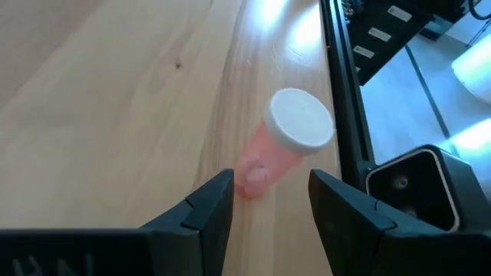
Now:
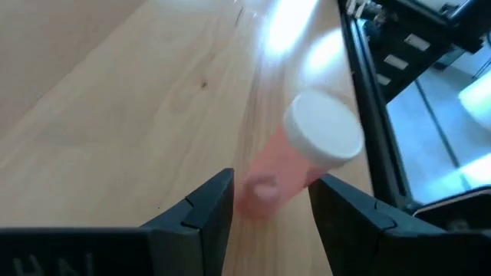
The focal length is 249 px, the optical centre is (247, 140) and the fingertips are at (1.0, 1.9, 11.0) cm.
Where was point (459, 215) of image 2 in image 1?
[401, 171]
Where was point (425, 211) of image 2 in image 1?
[378, 171]
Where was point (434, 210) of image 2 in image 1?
[385, 169]
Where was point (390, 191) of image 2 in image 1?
[354, 158]
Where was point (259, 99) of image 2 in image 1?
[233, 75]
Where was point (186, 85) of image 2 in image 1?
[161, 67]
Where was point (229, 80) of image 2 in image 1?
[204, 60]
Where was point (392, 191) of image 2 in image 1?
[355, 158]
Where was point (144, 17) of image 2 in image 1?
out of view
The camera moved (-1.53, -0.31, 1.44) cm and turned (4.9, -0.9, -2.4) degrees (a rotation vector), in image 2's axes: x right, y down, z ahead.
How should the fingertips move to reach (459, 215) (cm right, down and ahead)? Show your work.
Match in image 1: (401, 171)
Lens distortion: small
With the camera's turn undone = (401, 171) rotated by (-4.9, 0.9, 2.4) degrees = (407, 200)
Shift in x = 407 − 459 = -52 px
Pixels from centre = 407 − 247 = 160 px
Depth = (focal length × move right − pixels from centre × move ahead) ÷ shift = (249 × (-1.53) − 160 × 1.44) ÷ (-52) = (-380.97 − 230.4) ÷ (-52) = -611.37 ÷ (-52) = 11.8 cm
Right of the camera ≈ 10.2 cm
Down from the camera ≈ 3.6 cm
Offset = (right, down, depth) − fingertips = (10.2, 3.6, 11.8) − (1.0, 1.9, 11.0) = (9.2, 1.7, 0.8) cm
Would closing now pinch that exact spot? no
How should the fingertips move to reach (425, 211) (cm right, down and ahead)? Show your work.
Match in image 1: (378, 171)
Lens distortion: small
With the camera's turn undone = (378, 171) rotated by (-4.9, 0.9, 2.4) degrees = (383, 199)
Shift in x = 383 − 425 = -42 px
Pixels from centre = 383 − 247 = 136 px
Depth = (focal length × move right − pixels from centre × move ahead) ÷ shift = (249 × (-1.53) − 136 × 1.44) ÷ (-42) = (-380.97 − 195.84) ÷ (-42) = -576.81 ÷ (-42) = 13.7 cm
Right of the camera = (x − centre x) × depth ÷ focal length = (425 − 247) × 13.7 ÷ 249 = 9.8 cm
Down from the camera = (y − centre y) × depth ÷ focal length = (211 − 140) × 13.7 ÷ 249 = 3.9 cm
Offset = (right, down, depth) − fingertips = (9.8, 3.9, 13.7) − (1.0, 1.9, 11.0) = (8.8, 2.0, 2.7) cm
Would closing now pinch that exact spot? no
